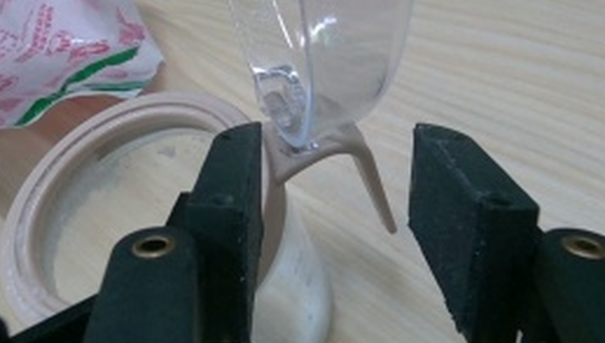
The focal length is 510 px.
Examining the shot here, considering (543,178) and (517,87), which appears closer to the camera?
(543,178)

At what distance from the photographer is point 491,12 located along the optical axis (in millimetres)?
275

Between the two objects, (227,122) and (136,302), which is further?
(227,122)

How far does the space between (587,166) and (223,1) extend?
243 millimetres

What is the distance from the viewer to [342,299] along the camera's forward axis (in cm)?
20.6

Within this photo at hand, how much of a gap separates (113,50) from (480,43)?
7.86 inches

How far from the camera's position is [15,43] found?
30.2 cm

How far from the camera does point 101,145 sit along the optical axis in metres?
0.16

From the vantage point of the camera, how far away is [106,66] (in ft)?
0.89

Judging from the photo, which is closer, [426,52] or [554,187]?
[554,187]

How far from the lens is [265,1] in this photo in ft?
0.43

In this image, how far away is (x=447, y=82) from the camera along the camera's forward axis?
25.5cm

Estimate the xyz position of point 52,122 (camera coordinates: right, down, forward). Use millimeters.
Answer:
(-155, -30, 308)

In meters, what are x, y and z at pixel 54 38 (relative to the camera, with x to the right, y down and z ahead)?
(-0.147, -0.079, 0.292)

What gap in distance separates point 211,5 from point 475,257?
0.999ft

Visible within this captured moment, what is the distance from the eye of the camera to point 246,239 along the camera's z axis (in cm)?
7.6

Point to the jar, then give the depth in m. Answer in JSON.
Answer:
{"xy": [279, 318], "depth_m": 0.206}

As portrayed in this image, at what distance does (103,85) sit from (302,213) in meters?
0.13
